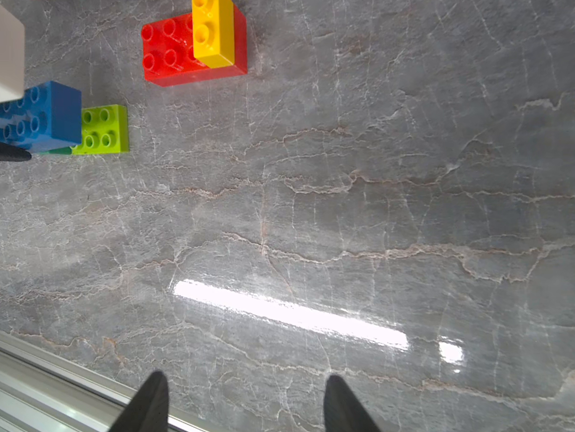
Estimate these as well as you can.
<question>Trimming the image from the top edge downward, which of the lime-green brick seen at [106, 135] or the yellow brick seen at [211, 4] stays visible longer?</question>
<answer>the lime-green brick</answer>
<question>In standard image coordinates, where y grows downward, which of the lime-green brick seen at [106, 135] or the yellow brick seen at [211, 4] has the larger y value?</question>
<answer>the lime-green brick</answer>
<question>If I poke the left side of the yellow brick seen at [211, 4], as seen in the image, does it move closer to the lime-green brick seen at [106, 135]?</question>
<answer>no</answer>
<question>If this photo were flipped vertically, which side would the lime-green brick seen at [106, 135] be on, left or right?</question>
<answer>left</answer>
